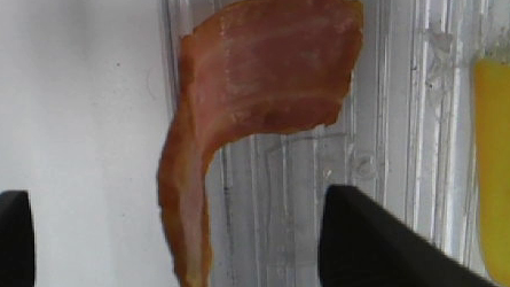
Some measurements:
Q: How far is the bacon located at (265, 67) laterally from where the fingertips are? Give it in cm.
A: Approximately 3.1cm right.
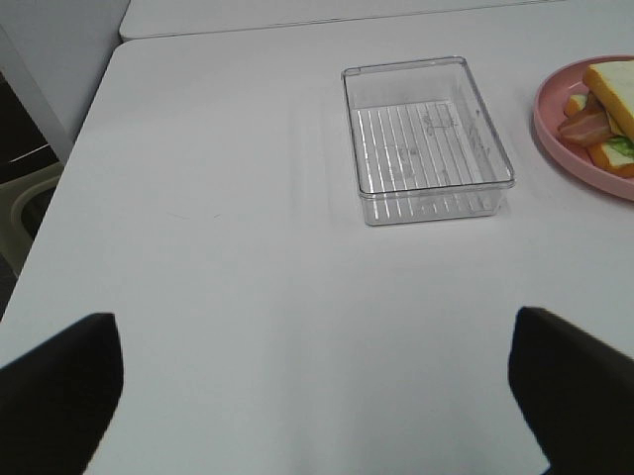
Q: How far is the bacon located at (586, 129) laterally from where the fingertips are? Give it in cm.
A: Approximately 26.1cm right.
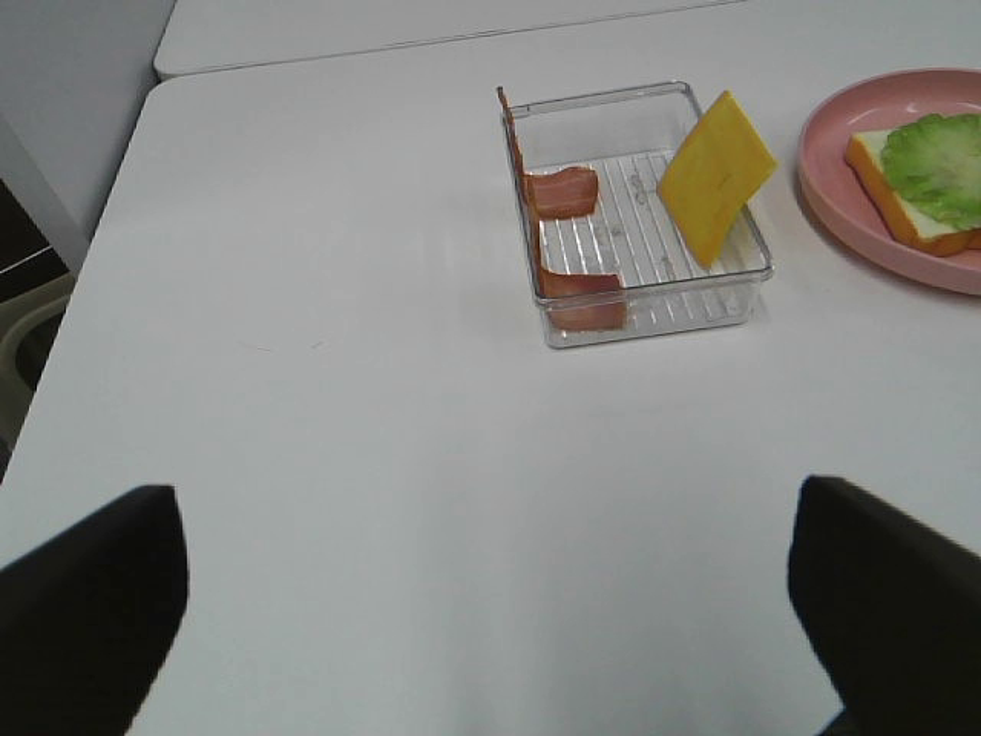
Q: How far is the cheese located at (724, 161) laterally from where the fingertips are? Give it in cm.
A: Approximately 15.0cm right.
